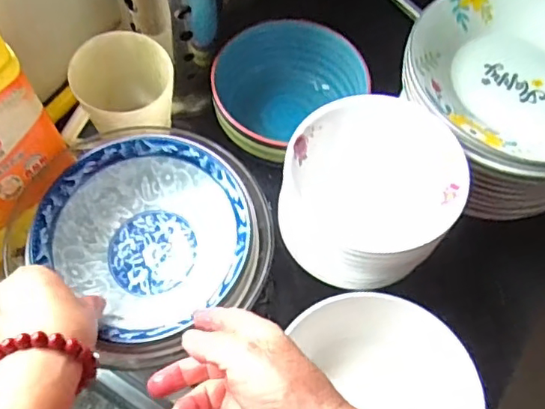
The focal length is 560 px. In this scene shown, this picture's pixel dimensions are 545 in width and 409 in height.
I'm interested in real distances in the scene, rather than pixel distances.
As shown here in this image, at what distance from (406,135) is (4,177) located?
0.329m

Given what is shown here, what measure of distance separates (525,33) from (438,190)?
19.6 centimetres

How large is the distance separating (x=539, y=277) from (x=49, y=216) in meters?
0.447

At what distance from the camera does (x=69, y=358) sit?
330mm

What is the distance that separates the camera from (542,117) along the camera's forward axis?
1.594ft

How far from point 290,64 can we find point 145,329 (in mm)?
306

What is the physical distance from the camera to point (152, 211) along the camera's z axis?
1.685 feet

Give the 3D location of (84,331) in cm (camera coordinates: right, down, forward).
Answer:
(-12.1, 8.2, 35.5)

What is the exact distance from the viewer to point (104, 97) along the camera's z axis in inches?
21.71

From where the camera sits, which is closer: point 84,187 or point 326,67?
point 84,187

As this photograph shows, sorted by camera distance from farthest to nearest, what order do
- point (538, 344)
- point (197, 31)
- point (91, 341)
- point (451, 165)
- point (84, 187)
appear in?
point (538, 344) → point (197, 31) → point (84, 187) → point (451, 165) → point (91, 341)

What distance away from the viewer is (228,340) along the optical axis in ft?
1.089

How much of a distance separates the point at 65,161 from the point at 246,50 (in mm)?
207

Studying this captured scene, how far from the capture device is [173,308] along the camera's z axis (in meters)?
0.463

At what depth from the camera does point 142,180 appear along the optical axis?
0.507 metres

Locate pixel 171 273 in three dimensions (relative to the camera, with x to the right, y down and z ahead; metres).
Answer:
(-0.088, 0.060, 0.487)

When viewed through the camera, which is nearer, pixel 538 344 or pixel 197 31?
pixel 197 31

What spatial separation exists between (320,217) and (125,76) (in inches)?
9.52

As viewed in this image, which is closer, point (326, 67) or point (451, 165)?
point (451, 165)

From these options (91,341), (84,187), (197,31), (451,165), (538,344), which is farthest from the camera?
(538,344)

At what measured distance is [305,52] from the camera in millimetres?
579

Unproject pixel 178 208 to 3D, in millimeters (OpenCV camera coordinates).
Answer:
(-86, 4, 510)

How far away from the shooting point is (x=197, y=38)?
542 mm
